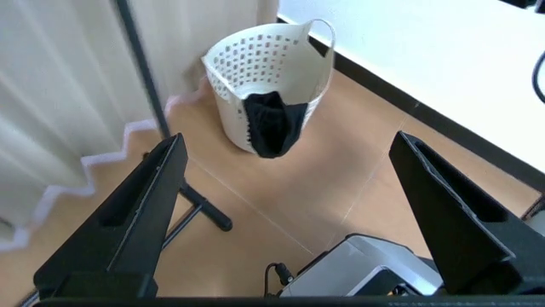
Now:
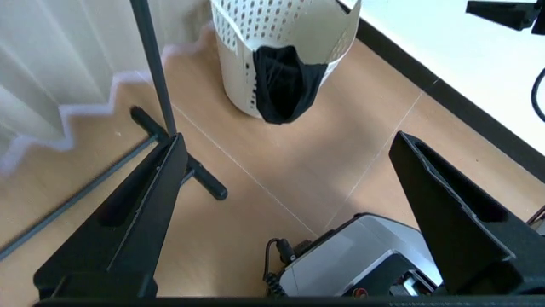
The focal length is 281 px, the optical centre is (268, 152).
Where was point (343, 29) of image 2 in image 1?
[321, 71]
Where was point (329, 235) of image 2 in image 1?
[322, 256]
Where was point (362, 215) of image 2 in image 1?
[351, 235]
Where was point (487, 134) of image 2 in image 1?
[473, 148]
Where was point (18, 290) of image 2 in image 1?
out of view
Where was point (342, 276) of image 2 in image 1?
[338, 291]
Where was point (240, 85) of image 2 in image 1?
[236, 126]
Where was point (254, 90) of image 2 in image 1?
[248, 130]
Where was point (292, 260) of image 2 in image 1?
[289, 281]
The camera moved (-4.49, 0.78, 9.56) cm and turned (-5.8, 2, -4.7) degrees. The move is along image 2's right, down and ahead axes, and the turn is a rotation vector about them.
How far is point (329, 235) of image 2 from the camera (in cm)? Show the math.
Match in image 1: (322, 256)
Lens distortion: small
Corrected for the turn = (322, 256) rotated by (5.8, -2, 4.7) degrees = (303, 228)
Shift in x = 303 − 329 = -26 px
Pixels from centre = 303 − 268 = 35 px
Depth = (focal length × move right − pixels from centre × move ahead) ÷ shift = (281 × (-4.49) − 35 × 9.56) ÷ (-26) = (-1261.69 − 334.6) ÷ (-26) = -1596.29 ÷ (-26) = 61.4 cm
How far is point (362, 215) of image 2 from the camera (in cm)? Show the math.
Match in image 1: (351, 235)
Lens distortion: small
Corrected for the turn = (351, 235) rotated by (5.8, -2, 4.7) degrees = (333, 210)
Shift in x = 333 − 362 = -29 px
Pixels from centre = 333 − 268 = 65 px
Depth = (focal length × move right − pixels from centre × move ahead) ÷ shift = (281 × (-4.49) − 65 × 9.56) ÷ (-29) = (-1261.69 − 621.4) ÷ (-29) = -1883.09 ÷ (-29) = 64.9 cm
